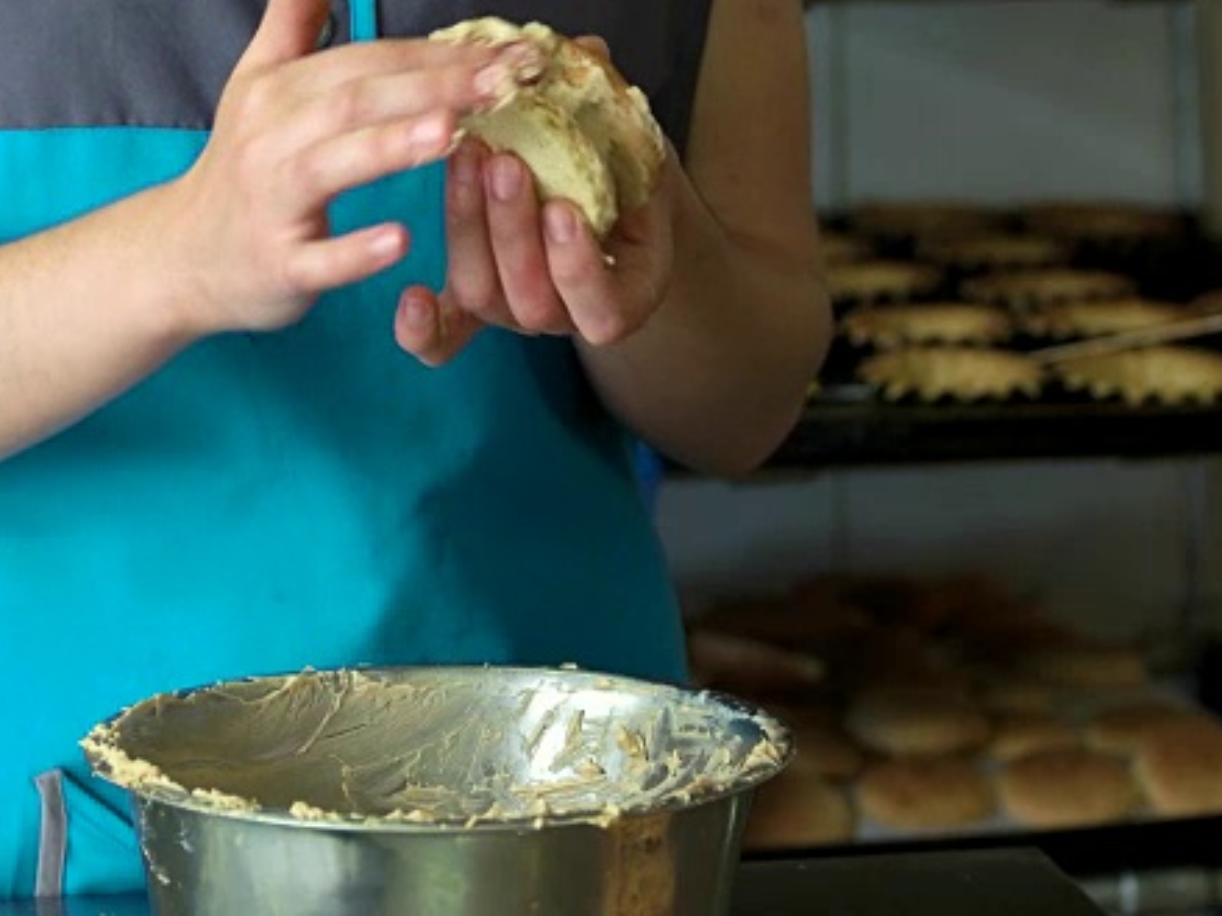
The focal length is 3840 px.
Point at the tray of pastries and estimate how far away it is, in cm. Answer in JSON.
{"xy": [970, 716], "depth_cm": 294.7}
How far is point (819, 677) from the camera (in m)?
2.975
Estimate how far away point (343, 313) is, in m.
1.789
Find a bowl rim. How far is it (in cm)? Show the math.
Position in the image: (457, 828)
Edge pixels: (90, 772), (791, 750)
Size in the image = √((791 - 90)² + (772 - 750)²) = 701 px
True size ≈ 28.0 cm
Distance = focal length · true size / size in the image = 3840 · 28.0 / 701 = 153.4 cm
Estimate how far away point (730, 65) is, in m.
1.881
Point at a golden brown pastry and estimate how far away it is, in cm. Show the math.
Position in the image: (925, 324)
Edge pixels: (839, 327), (1009, 324)
Size in the image = √((1009 - 839)² + (327 - 324)²) = 170 px
True size ≈ 12.7 cm
Distance = focal length · true size / size in the image = 3840 · 12.7 / 170 = 286.9 cm
